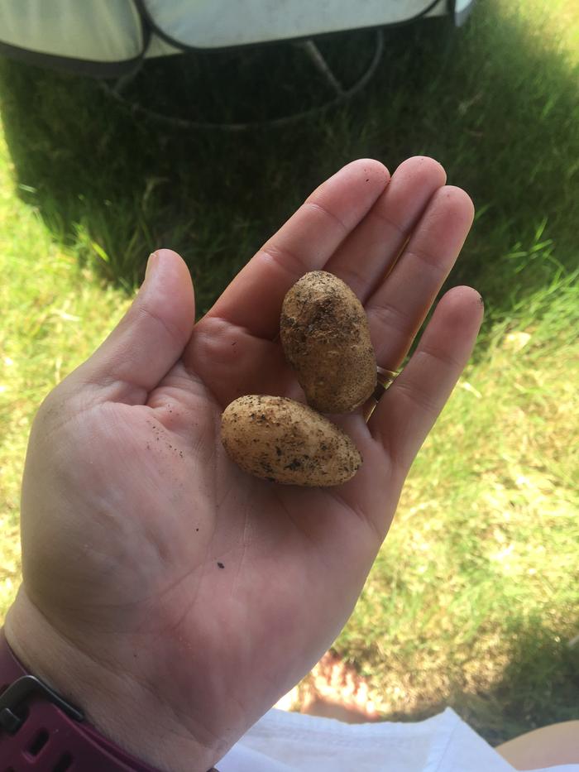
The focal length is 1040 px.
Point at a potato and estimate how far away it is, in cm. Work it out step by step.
Pixel: (327, 343)
Endpoints: (309, 274), (347, 411)
Size in the image = √((347 - 309)² + (411 - 274)²) = 142 px
True size ≈ 4.1 cm
Depth = focal length × true size / size in the image = 1040 × 4.1 / 142 = 30.0 cm
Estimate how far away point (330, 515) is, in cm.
30.0
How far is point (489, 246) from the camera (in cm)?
42.7
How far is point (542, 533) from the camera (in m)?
0.386
